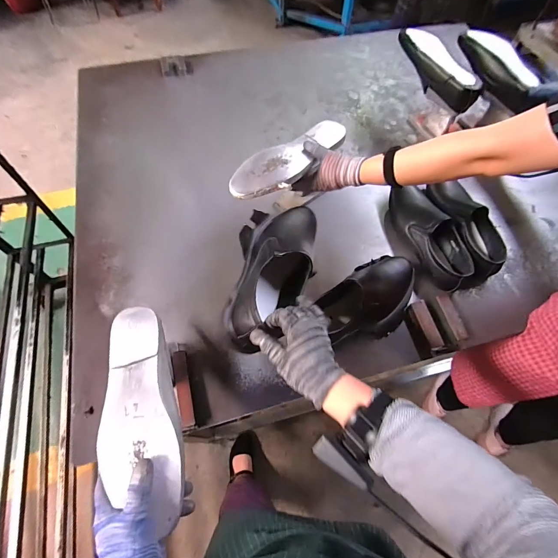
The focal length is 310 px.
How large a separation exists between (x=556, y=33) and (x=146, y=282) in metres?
1.524

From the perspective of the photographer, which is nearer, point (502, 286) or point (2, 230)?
point (502, 286)

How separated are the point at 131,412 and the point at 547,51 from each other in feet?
4.857

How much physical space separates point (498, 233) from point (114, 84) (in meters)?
1.192

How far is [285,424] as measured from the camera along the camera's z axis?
3.941 ft

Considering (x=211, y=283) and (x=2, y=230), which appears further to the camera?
(x=2, y=230)

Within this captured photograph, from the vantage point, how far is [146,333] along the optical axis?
0.469 m

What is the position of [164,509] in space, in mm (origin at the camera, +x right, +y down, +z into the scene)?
(-132, 267, 362)

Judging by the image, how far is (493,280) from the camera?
0.723 m

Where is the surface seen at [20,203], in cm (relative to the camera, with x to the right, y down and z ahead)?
(-81.6, -23.9, 101.6)

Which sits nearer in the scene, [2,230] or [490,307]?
[490,307]

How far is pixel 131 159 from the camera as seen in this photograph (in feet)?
2.902

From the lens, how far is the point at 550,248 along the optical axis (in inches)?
29.87

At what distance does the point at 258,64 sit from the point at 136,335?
1.040m

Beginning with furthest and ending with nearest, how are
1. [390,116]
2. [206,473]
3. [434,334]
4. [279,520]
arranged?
[206,473] > [390,116] > [434,334] > [279,520]

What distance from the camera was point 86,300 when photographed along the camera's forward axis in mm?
671

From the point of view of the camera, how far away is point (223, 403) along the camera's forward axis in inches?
23.21

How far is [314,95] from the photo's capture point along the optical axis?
3.332ft

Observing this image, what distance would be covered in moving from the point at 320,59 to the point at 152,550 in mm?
1345

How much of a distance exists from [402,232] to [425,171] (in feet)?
0.766

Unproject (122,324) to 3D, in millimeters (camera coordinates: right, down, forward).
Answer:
(-231, 67, 471)

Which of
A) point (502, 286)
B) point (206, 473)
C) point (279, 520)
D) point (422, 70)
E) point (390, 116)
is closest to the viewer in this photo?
point (279, 520)

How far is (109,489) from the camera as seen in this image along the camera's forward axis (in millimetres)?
371
